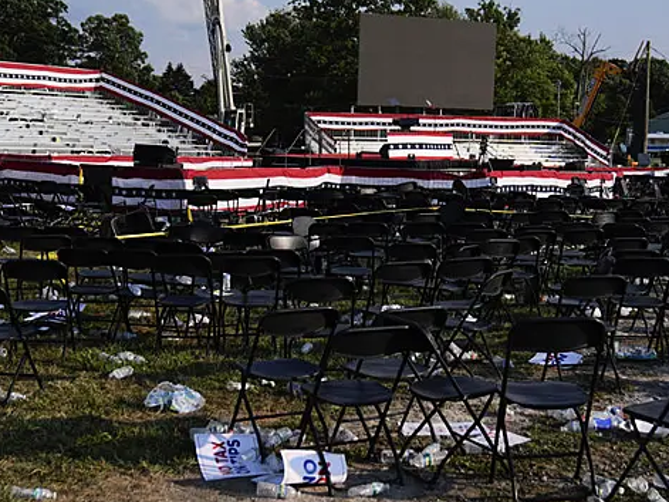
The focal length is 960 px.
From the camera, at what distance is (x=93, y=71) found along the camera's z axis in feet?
118

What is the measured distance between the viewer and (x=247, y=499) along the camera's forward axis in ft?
14.7

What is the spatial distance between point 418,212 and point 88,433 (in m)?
9.69

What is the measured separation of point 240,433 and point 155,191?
10.5m

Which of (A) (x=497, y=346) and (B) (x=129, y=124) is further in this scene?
(B) (x=129, y=124)

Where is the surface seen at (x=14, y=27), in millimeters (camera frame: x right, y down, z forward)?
(-21081, -14789, 66472)

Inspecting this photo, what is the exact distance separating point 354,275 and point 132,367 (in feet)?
7.84

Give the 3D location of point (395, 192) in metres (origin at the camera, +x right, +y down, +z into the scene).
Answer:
(1.11, -1.05, 17.35)

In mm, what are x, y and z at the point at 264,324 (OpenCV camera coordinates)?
(-332, 356, 4671)

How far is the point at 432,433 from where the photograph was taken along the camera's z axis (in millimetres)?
5106

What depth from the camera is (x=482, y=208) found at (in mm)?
15520

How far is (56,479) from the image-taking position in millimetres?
4694

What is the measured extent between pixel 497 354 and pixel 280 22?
59.1m

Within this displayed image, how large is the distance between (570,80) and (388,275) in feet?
212

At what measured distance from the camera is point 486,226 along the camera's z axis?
10.4m

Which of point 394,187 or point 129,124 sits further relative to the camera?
point 129,124

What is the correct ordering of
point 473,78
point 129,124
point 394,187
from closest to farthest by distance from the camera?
point 394,187 → point 129,124 → point 473,78

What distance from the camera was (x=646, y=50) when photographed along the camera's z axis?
1228 inches

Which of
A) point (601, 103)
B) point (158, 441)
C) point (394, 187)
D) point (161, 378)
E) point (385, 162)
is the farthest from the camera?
point (601, 103)

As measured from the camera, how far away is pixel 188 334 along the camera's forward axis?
7.74 metres

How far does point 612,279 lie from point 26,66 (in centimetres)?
3212

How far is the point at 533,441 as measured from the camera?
5.19 metres

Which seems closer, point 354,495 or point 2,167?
point 354,495
